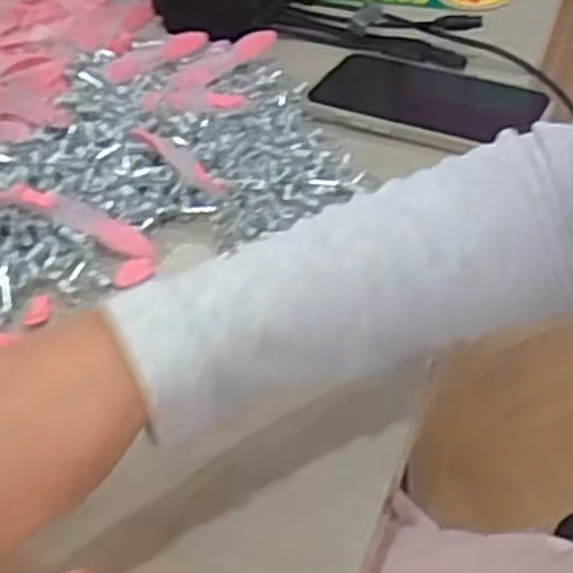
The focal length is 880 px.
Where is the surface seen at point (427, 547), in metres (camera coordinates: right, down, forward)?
(0.061, 0.110, 0.384)

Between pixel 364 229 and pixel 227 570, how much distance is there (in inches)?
5.17

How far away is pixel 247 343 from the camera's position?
0.283 metres

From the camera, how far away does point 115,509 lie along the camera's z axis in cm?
36.0

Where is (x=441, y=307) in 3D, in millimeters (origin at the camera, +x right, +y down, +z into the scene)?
(56, 8, 315)

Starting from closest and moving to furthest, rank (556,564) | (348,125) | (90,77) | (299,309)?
(299,309), (556,564), (348,125), (90,77)

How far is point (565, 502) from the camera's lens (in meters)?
1.185

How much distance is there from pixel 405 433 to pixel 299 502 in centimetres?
5.1

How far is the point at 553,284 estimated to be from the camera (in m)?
0.323

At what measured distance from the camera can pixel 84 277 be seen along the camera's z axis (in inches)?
17.85

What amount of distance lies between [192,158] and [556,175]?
0.778ft

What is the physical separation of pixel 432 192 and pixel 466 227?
0.060ft

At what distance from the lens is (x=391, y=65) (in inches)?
22.08

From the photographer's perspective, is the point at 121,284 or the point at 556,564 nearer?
the point at 556,564

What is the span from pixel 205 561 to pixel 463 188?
0.163m

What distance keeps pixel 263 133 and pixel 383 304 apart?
9.65 inches

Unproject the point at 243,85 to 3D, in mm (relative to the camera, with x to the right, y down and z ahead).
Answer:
(-27, -130, 571)

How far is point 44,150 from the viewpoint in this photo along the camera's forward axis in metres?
0.507

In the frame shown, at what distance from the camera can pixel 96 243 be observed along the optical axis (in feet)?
1.533

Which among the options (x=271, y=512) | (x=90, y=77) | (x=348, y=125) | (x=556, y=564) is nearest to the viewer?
(x=271, y=512)

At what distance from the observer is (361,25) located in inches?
23.94

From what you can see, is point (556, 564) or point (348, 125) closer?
point (556, 564)

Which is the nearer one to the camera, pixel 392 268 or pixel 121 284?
pixel 392 268
